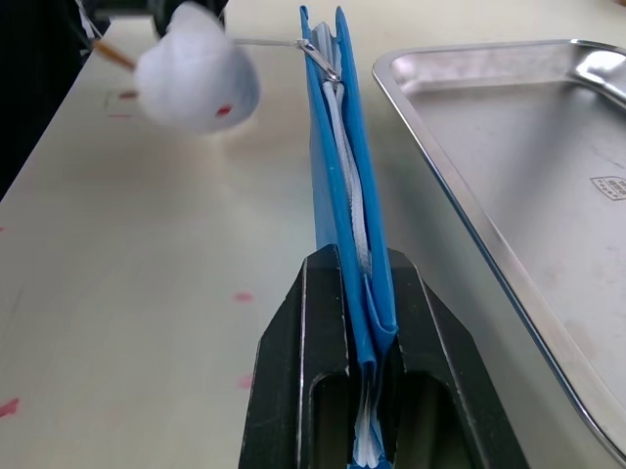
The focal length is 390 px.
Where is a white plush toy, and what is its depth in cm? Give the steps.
Pixel: (197, 83)
Endpoints: (166, 124), (230, 39)
Size in pixels = sqrt((230 - 166)**2 + (124 - 39)**2) = 106 px
Physical size ~ 4.9 cm
Depth = focal length * physical size / size in pixels = 390 * 4.9 / 106 = 18.0 cm
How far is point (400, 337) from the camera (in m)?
0.06
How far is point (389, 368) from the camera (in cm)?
6.0
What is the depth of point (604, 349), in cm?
14.4
